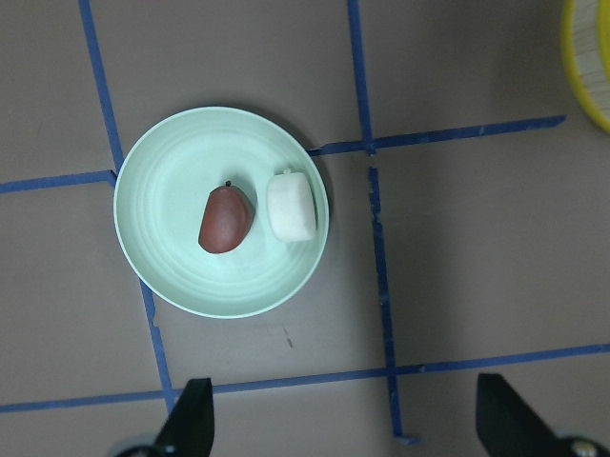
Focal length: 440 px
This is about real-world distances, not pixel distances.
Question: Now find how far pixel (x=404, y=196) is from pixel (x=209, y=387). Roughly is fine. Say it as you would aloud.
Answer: thirty-three centimetres

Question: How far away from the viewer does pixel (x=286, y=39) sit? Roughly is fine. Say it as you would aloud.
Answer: forty centimetres

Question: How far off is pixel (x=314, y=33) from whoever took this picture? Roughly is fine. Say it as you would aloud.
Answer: forty centimetres

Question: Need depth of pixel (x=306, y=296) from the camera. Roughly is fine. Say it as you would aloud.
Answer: forty-six centimetres

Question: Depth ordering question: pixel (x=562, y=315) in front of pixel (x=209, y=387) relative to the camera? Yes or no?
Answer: no

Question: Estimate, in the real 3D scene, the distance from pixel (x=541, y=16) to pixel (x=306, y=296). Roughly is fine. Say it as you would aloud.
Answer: thirty-four centimetres

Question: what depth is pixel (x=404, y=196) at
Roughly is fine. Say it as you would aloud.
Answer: forty-three centimetres

